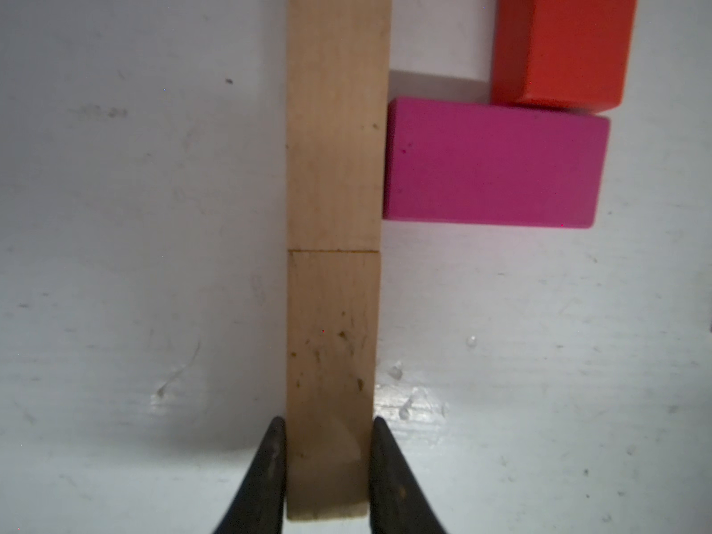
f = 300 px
Operator: From the camera, how far is the magenta block at [495, 161] (millimeters)? Roughly is fine. Just the number.
Robot: 82
Operator: How far back from the lens is the red block at [562, 50] (millimeters)? Roughly is fine. Just the number.
Robot: 80
Operator: Please tell me the depth of the point at [384, 195] as seen from the camera. Give it in millimeters. Roughly is fine. Just the number.
Robot: 80
Operator: Find the real distance, not the image one, between the red block at [562, 50] and the magenta block at [495, 161]. Give it in millimeters. Roughly is fine. Just the number.
Robot: 30
Operator: Between the point at [317, 200] and the point at [415, 182], how far is it (millimeters)? Roughly is fine. Just the number.
Robot: 26
